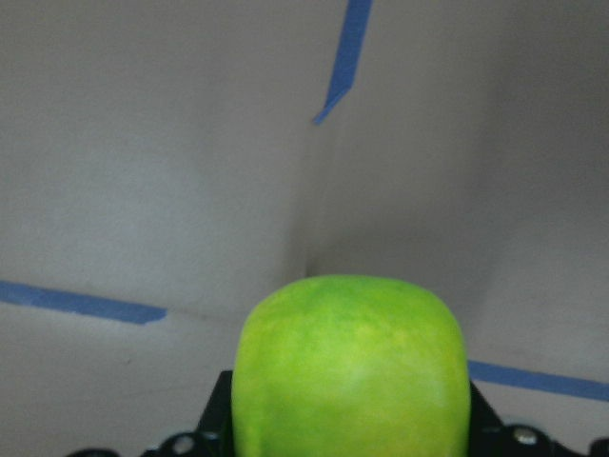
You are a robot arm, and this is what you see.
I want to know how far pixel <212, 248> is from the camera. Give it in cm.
~20.0 cm

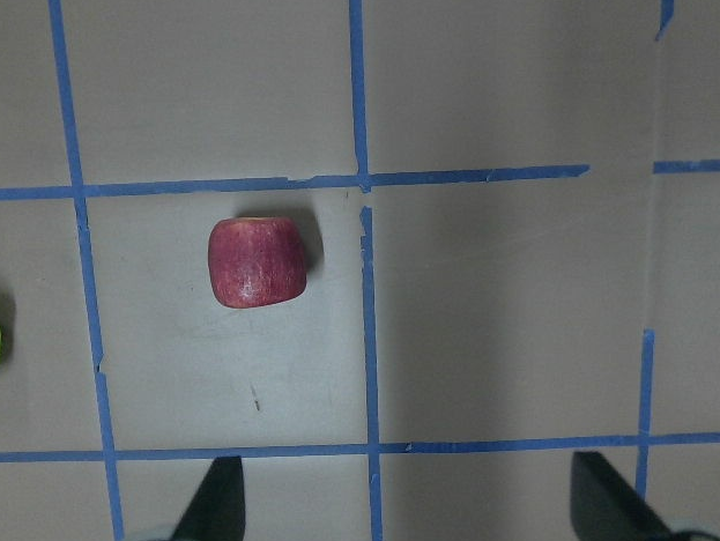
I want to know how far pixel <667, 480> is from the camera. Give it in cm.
~47.9 cm

